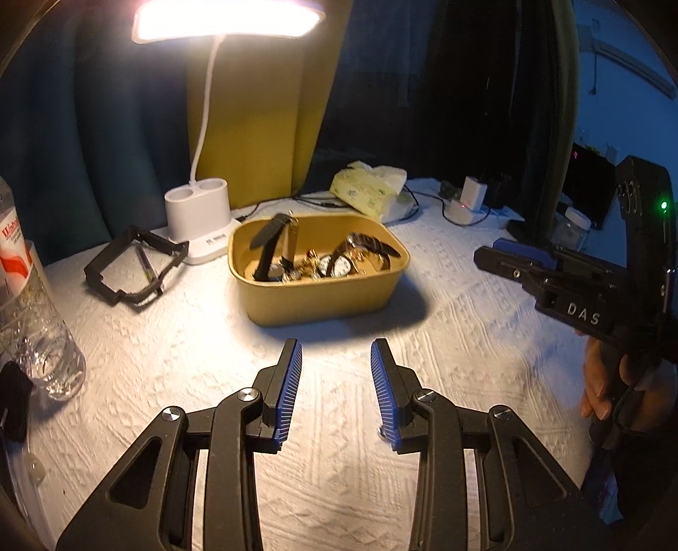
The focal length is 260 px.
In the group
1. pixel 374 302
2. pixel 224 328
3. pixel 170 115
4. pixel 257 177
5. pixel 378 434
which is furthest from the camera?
pixel 257 177

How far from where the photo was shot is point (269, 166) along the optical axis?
38.9cm

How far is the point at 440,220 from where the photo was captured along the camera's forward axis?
0.458 meters

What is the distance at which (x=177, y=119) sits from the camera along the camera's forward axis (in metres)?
0.275

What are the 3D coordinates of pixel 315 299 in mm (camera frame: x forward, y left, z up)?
(210, 17, -18)

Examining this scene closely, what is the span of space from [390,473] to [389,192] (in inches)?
14.53

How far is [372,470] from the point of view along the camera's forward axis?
0.136 meters

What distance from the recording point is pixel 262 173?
39.2 centimetres

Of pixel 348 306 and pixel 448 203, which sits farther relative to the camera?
pixel 448 203

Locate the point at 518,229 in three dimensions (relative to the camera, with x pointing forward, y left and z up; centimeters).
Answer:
(43.6, -37.5, 9.9)

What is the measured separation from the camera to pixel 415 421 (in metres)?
0.070

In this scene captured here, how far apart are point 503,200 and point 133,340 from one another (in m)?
0.666

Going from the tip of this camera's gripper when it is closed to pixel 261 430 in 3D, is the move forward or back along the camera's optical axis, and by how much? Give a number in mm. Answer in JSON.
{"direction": "back", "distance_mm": 63}

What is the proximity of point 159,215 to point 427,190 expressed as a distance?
57.3cm

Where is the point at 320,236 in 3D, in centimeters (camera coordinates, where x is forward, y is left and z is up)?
(30.4, 1.9, 4.8)

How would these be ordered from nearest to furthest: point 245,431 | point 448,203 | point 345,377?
point 245,431
point 345,377
point 448,203

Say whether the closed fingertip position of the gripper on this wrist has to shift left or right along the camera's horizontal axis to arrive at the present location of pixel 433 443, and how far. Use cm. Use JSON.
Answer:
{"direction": "right", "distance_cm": 2.6}

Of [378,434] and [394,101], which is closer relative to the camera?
[378,434]

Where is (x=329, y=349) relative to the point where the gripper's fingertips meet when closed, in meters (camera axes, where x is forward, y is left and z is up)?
(0.085, 0.005, -0.026)

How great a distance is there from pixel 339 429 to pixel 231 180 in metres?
0.373

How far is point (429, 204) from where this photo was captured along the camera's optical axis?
20.28 inches

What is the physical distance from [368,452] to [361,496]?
0.034m

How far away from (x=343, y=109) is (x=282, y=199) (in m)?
0.250

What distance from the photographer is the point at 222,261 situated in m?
0.294

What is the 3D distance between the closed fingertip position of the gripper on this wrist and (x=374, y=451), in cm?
8.9

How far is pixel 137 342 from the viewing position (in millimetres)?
182

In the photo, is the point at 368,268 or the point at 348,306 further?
the point at 368,268
